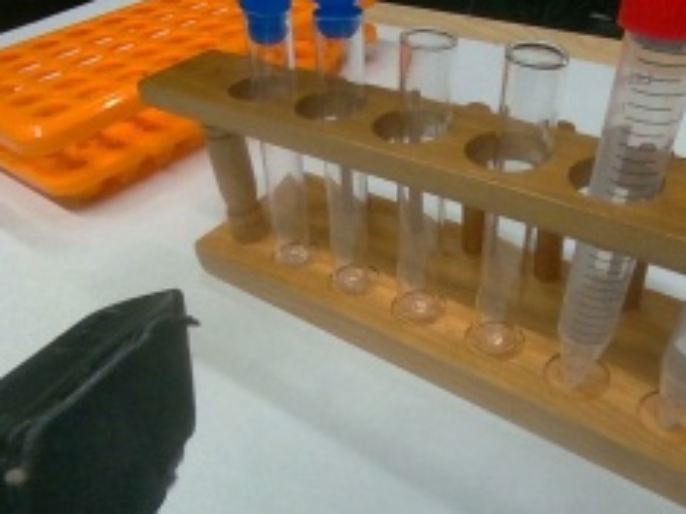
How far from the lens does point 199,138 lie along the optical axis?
0.37 metres

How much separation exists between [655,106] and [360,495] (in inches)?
5.21

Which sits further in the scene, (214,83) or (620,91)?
(214,83)

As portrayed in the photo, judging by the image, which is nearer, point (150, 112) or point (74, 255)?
point (74, 255)

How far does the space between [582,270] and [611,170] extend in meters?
0.03

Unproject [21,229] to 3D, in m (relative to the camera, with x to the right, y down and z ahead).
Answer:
(-0.154, -0.013, 0.330)

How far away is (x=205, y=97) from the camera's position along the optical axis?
212 mm

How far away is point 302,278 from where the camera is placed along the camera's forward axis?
0.24 m

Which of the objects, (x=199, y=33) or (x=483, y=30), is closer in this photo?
(x=199, y=33)

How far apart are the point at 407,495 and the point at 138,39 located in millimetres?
312

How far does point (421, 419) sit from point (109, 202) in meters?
0.21

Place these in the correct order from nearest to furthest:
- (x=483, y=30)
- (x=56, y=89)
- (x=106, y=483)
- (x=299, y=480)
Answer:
1. (x=106, y=483)
2. (x=299, y=480)
3. (x=56, y=89)
4. (x=483, y=30)

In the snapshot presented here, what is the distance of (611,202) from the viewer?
0.454ft

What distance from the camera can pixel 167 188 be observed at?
344 mm

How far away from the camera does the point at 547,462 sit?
0.18 metres

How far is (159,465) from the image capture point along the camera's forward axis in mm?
77

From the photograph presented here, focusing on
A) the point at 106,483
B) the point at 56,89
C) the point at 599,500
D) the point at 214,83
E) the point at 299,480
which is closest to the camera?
the point at 106,483

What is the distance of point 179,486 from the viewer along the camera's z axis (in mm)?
198

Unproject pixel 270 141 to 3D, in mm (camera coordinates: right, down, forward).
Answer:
(-21, -35, 198)

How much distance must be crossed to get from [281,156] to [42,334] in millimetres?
124

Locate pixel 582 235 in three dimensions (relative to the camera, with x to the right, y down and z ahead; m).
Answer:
(0.055, -0.005, 0.140)

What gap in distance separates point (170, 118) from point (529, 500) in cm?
27.2

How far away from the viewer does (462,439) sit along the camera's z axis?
195mm
